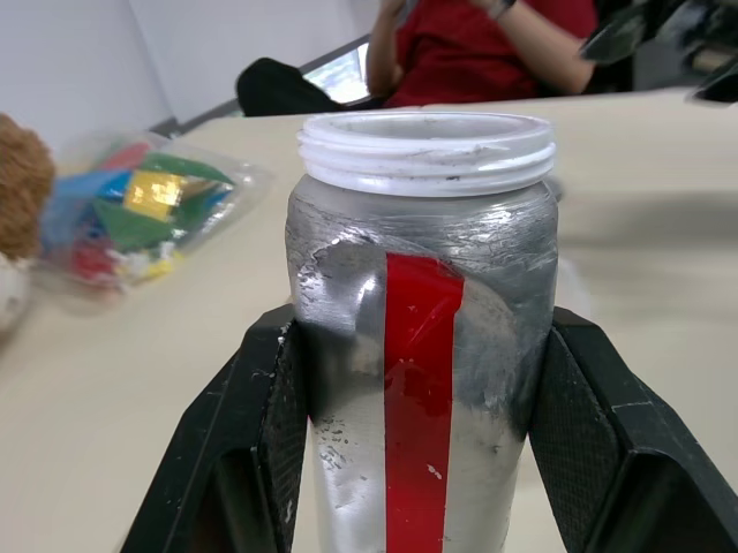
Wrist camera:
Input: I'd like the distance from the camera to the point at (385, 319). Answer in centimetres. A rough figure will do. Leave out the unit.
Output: 7
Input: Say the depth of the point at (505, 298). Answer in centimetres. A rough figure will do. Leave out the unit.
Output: 7
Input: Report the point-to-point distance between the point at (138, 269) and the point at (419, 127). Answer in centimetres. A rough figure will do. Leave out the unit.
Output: 33
